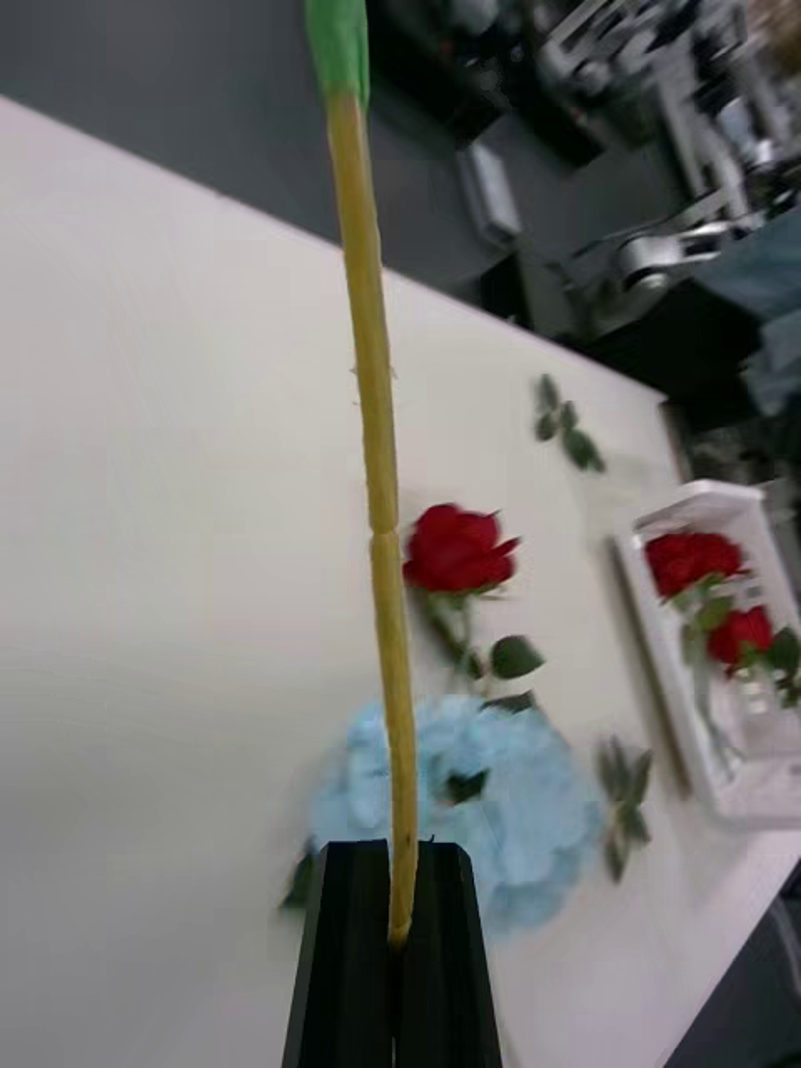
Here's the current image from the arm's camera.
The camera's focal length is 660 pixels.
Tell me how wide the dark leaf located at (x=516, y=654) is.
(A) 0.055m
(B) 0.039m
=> B
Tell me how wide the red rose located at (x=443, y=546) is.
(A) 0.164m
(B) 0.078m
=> B
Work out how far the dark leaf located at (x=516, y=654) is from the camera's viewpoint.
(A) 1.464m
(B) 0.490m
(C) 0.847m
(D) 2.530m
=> B
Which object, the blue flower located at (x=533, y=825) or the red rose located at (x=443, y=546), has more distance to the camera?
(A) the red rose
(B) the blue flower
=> A
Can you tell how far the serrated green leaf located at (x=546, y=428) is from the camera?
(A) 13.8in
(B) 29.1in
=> B
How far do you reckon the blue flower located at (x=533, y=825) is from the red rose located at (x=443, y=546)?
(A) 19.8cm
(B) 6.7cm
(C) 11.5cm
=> A
